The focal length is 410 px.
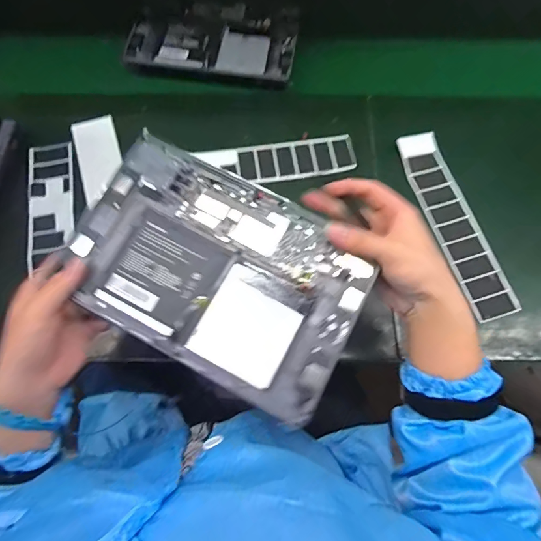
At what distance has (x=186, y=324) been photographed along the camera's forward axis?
0.344 metres

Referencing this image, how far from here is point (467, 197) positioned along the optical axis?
0.559 metres

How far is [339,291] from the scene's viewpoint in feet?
1.154

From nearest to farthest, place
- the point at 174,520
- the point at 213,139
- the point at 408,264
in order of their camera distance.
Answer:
1. the point at 174,520
2. the point at 408,264
3. the point at 213,139

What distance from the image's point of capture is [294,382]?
13.04 inches

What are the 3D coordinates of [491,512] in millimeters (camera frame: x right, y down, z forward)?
(175, 192, 321)

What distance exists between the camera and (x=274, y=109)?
0.595 meters

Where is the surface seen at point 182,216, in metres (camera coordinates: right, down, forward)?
(-0.081, -0.050, 0.370)

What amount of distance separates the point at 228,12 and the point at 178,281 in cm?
50.2

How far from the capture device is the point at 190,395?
0.632m

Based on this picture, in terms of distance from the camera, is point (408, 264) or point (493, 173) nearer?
point (408, 264)

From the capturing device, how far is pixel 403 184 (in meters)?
0.559

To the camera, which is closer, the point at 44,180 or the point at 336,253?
the point at 336,253

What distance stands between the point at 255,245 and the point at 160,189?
0.345 ft

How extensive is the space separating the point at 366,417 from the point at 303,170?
372 mm

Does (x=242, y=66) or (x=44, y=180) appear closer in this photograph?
(x=44, y=180)

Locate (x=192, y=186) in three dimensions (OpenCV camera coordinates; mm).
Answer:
(-72, -77, 374)

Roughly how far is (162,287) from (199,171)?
0.115 metres

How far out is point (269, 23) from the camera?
2.055 feet

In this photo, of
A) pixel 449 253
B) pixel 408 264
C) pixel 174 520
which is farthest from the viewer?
pixel 449 253

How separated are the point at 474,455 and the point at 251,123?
19.15 inches

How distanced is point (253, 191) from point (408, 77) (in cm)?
40.9

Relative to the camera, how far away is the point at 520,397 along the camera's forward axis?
1130 millimetres
